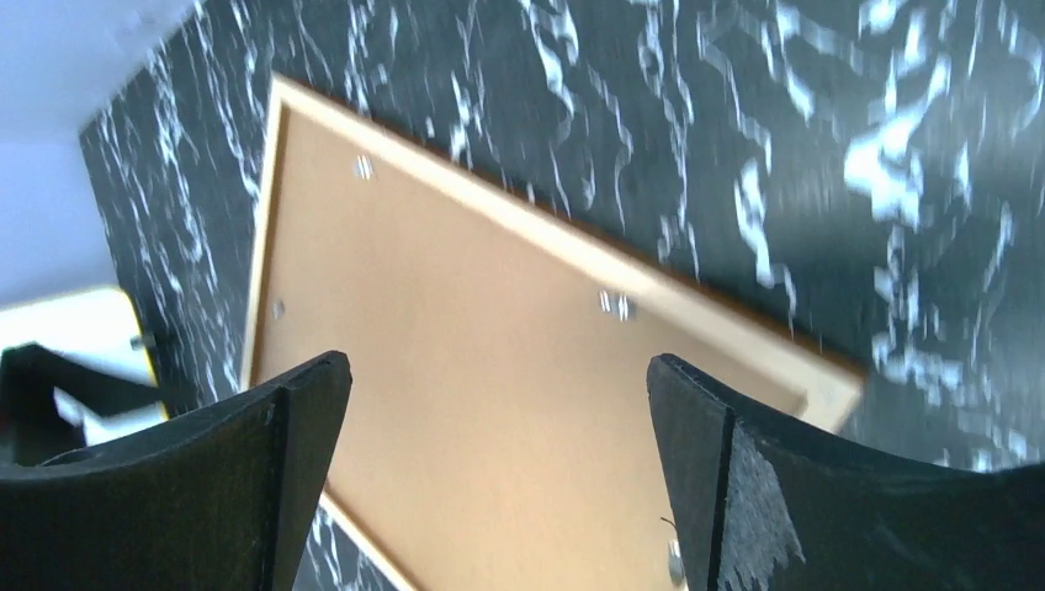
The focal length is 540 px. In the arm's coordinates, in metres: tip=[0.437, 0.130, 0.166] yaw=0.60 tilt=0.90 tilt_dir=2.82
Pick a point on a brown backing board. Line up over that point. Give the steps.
Brown backing board: pixel (494, 479)
Spot straight below the gripper: (680, 291)
Error right in the picture ≈ -0.124 m
Error up in the picture ≈ -0.144 m
Picture right, in the arm's axes = (cos(yaw), sin(yaw)) = (cos(0.60), sin(0.60)) = (0.825, 0.565)
Picture up, in the arm's axes = (-sin(yaw), cos(yaw)) = (-0.565, 0.825)
Move = error right × picture right + error up × picture up = -0.124 × (0.825, 0.565) + (-0.144) × (-0.565, 0.825) = (-0.021, -0.189) m
Target = tip + move = (0.437, 0.130) + (-0.021, -0.189) = (0.416, -0.059) m
Distance to move = √((-0.021)² + (-0.189)²) = 0.190 m
Already lined up (within 0.02 m)? 0.190 ≥ 0.02, so no
